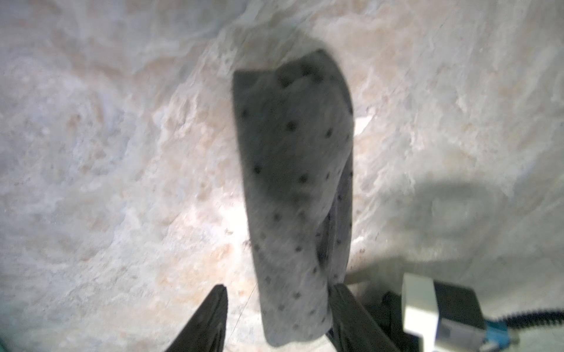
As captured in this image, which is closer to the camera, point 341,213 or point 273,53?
point 273,53

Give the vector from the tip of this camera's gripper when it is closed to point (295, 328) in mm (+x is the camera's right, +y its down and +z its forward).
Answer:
(14, 70, 71)

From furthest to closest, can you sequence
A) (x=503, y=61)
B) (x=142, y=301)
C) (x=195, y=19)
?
(x=142, y=301) → (x=503, y=61) → (x=195, y=19)

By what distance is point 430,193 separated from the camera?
0.615 ft

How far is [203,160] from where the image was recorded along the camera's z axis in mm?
160

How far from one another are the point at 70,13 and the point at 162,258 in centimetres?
18.9

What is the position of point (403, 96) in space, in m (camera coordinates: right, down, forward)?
(0.094, -0.057, 0.149)

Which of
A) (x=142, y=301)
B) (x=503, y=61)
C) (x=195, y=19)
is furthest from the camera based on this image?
(x=142, y=301)

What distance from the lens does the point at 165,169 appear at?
0.162 meters

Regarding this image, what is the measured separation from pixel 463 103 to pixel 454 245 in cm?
14.9

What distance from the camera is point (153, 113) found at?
0.470ft

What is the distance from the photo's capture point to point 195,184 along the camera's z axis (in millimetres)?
169

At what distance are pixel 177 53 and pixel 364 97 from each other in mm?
133

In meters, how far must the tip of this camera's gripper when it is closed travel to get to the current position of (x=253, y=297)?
0.166

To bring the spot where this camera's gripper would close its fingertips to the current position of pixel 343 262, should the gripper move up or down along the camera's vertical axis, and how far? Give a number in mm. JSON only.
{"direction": "down", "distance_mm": 27}

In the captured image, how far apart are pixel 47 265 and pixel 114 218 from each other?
9.5cm

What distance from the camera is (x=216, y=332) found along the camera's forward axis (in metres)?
0.078

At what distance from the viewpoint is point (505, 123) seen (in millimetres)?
163

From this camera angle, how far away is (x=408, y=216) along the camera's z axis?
197mm

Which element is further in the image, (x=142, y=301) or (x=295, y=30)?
(x=142, y=301)

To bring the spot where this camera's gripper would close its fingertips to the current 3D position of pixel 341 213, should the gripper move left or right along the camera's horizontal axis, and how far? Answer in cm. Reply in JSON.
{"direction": "right", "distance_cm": 5.5}

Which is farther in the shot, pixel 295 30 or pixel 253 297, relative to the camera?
pixel 253 297

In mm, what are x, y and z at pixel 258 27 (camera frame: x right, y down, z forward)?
(-13, -89, 126)

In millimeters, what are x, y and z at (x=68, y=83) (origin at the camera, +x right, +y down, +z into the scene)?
(-142, -59, 132)

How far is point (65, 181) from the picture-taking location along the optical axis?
161 mm

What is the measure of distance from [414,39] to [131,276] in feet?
1.049

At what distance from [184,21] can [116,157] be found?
0.355 feet
